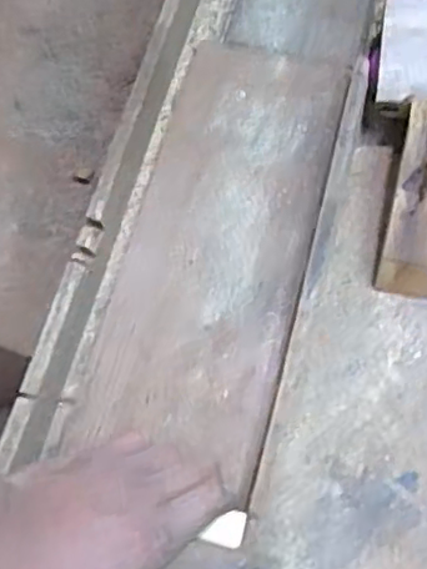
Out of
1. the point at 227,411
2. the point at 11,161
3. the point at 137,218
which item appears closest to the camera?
the point at 227,411

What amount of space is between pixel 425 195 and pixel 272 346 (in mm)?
159

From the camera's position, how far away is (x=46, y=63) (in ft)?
4.489

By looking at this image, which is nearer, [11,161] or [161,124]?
[161,124]

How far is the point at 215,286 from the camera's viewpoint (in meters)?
0.524

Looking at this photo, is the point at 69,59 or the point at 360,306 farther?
the point at 69,59

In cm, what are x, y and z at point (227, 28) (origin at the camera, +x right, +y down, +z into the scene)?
(1.1, -21.2, 59.6)

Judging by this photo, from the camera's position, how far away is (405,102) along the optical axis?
0.553m

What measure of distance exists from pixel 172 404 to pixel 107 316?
0.263 ft

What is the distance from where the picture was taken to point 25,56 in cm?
135.1

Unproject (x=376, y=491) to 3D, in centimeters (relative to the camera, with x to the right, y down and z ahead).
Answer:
(11.5, 14.4, 53.6)

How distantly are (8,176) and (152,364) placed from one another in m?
0.914

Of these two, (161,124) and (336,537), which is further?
(161,124)

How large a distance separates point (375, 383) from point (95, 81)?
978mm

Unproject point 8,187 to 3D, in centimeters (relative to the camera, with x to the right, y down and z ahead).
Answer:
(-35.6, -17.2, 132.9)

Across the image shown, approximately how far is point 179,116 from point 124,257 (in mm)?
122

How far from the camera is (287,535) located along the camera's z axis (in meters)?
0.535

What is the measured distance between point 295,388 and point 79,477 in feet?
0.445

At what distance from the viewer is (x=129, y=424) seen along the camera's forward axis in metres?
0.499

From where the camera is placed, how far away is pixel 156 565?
1.379ft

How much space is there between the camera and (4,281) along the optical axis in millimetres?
1284

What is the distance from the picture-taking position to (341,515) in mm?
534

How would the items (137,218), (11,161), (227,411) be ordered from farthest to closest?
(11,161) → (137,218) → (227,411)
